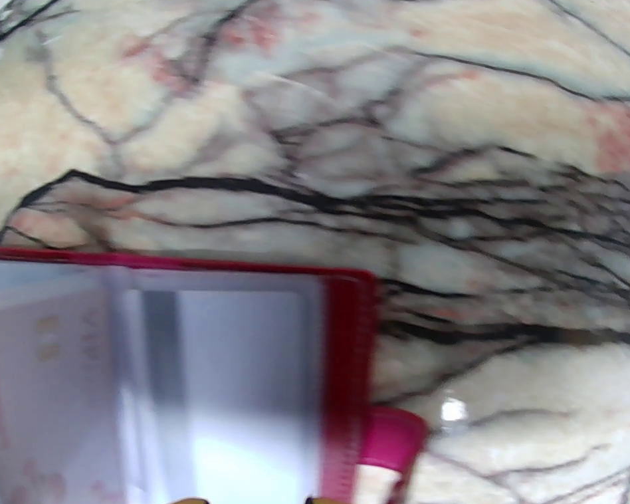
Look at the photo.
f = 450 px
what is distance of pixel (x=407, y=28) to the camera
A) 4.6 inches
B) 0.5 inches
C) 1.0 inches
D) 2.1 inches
A
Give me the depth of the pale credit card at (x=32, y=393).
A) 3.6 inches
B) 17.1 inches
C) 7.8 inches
A
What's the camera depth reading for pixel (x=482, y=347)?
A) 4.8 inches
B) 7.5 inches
A
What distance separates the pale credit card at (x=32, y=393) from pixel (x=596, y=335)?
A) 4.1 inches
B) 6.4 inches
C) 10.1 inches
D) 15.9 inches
B
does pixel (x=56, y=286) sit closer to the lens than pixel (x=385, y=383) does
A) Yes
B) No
A
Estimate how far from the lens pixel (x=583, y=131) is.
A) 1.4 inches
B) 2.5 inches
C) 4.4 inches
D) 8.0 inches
C
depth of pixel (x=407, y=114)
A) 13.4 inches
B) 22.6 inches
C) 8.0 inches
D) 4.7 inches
D
